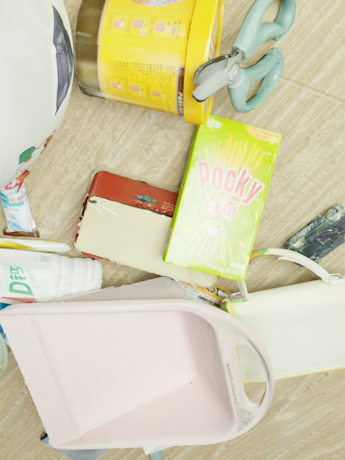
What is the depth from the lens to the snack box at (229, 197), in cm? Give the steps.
Edge pixels: (242, 122), (203, 272)
True span across the line of sight ≈ 15.8 cm
Apparent span = √((242 − 203)² + (272 − 122)²) = 155 px
Focal length ≈ 590 px
Depth = focal length × true span ÷ apparent span = 590 × 15.8 ÷ 155 = 60.1 cm
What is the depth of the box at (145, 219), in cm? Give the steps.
Edge pixels: (74, 239), (217, 277)
True span across the line of sight ≈ 16.4 cm
Apparent span = √((217 − 74)² + (277 − 239)²) = 148 px
Depth = focal length × true span ÷ apparent span = 590 × 16.4 ÷ 148 = 65.4 cm
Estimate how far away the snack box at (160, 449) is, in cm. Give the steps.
Edge pixels: (151, 459), (244, 410)
True span across the line of sight ≈ 14.6 cm
Apparent span = √((244 − 151)² + (459 − 410)²) = 105 px
Depth = focal length × true span ÷ apparent span = 590 × 14.6 ÷ 105 = 82.0 cm
